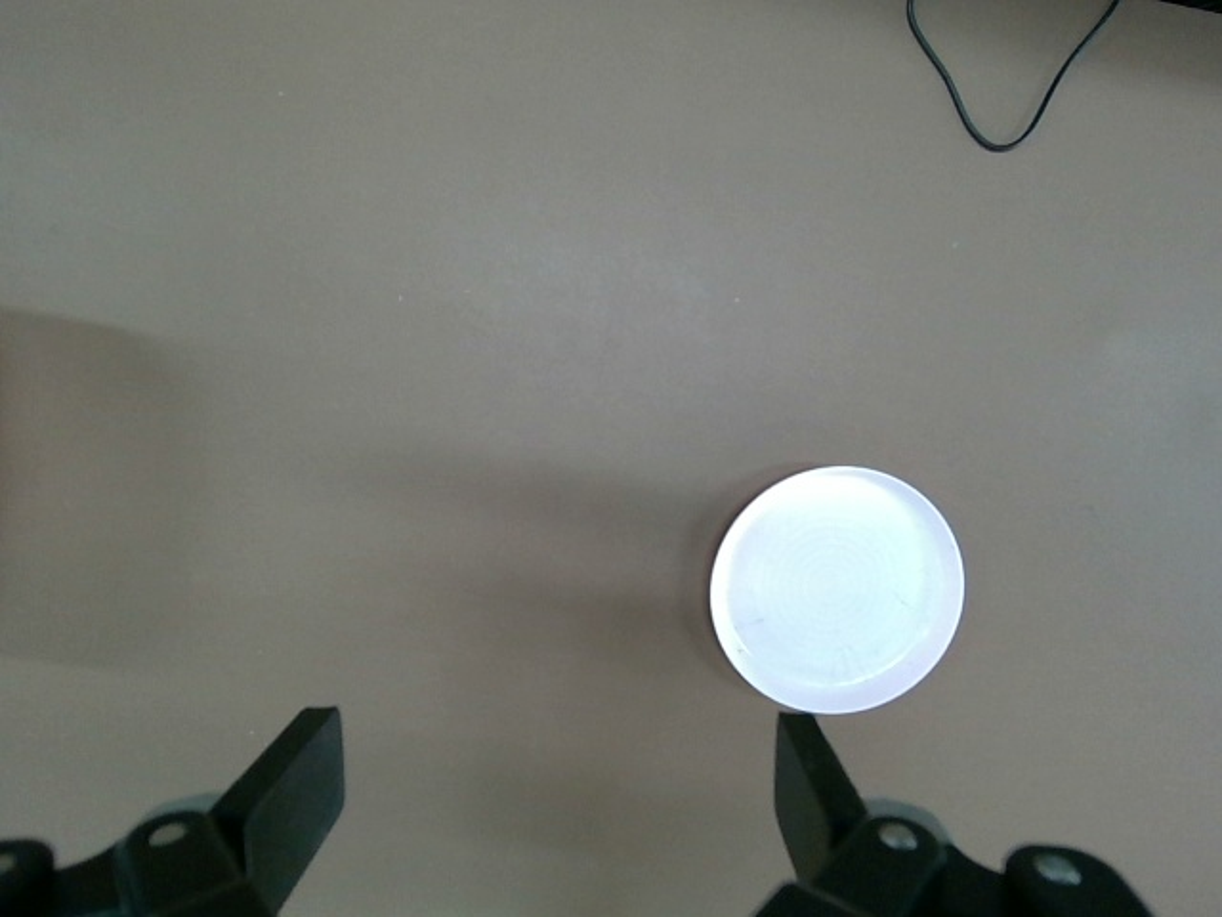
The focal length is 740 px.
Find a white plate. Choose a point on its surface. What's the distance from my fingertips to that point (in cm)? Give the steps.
Where the fingertips would meet: at (567, 730), depth ≈ 16.4 cm
White plate: at (837, 568), depth ≈ 54.7 cm
Ahead = object depth - fingertip depth = 54.7 - 16.4 = 38.3 cm
Right of the fingertips ≈ 17.5 cm
Down from the fingertips ≈ 1.9 cm
Straight-line distance = √(ahead² + right² + down²) = √(38.3² + 17.5² + 1.9²) = 42.2 cm
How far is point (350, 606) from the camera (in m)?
0.553
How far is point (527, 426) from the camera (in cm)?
54.0
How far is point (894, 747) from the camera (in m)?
0.569
